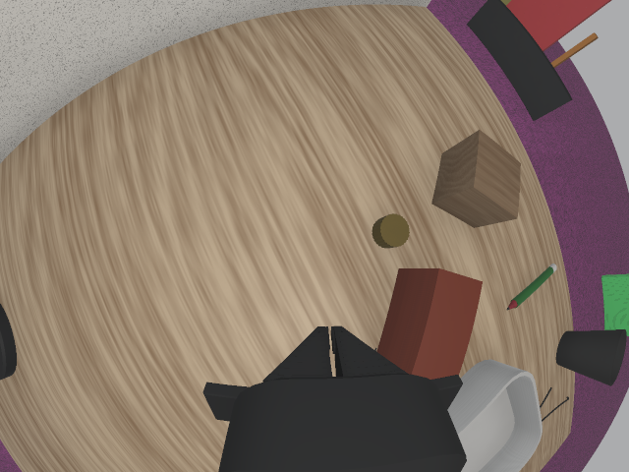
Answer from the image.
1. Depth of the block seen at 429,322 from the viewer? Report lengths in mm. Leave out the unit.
139
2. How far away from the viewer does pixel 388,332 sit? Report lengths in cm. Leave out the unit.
17.8
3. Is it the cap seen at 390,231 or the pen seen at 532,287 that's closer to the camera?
cap
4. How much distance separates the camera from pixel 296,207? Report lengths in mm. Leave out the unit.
186
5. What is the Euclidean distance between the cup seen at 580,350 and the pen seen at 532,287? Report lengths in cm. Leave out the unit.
14.0
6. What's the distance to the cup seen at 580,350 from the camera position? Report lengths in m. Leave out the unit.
0.188
